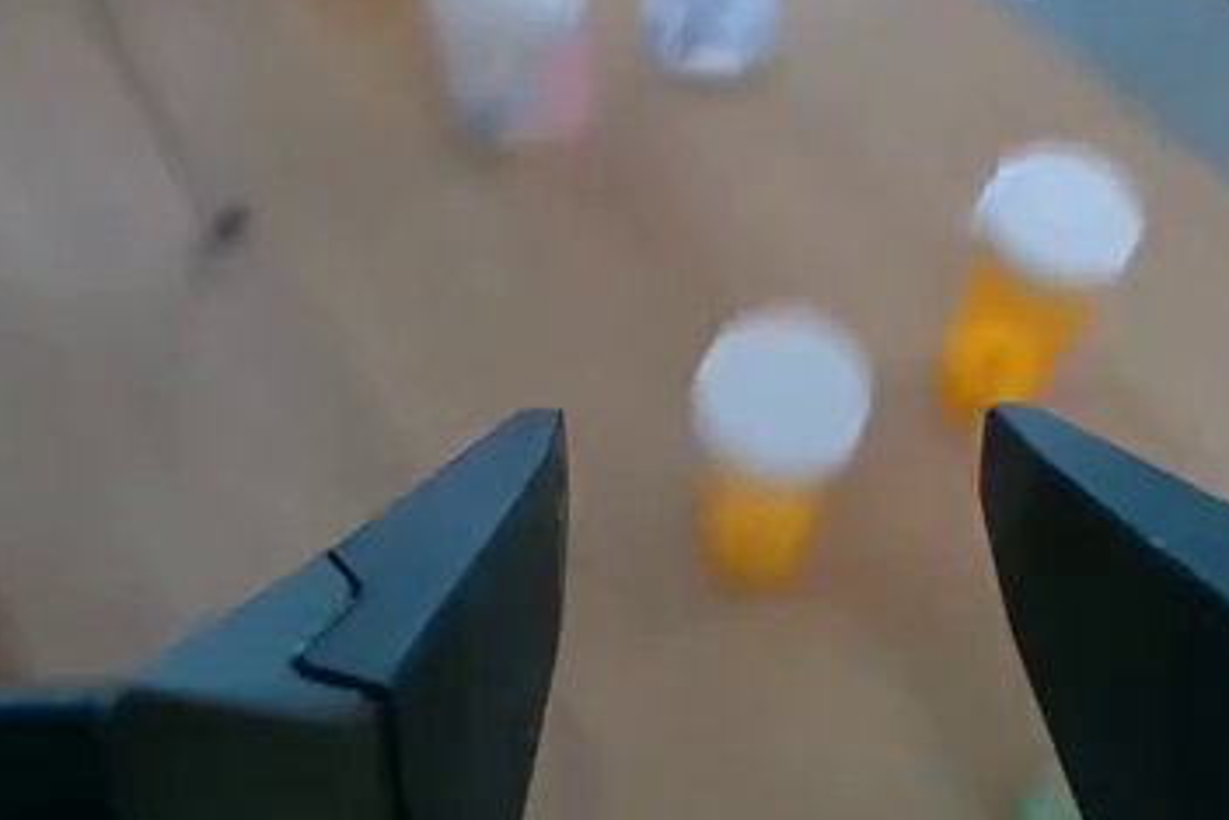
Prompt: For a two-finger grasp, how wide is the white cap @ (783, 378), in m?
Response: 0.026 metres.

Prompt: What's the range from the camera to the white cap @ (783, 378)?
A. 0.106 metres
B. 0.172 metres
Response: B. 0.172 metres

